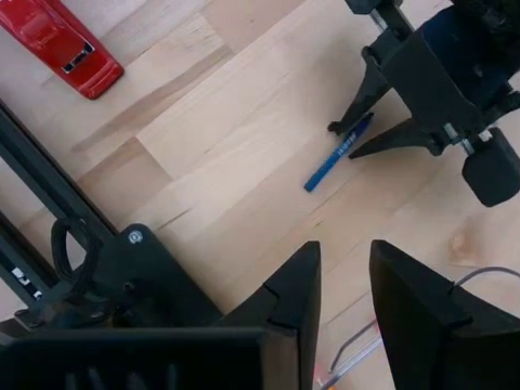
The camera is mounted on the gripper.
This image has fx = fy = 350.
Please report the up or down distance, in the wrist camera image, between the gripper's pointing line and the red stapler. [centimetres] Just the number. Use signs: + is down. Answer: -8.7
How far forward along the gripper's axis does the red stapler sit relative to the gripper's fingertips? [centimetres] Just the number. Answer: 15.5
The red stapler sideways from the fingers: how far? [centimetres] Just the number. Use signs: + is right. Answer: -18.8
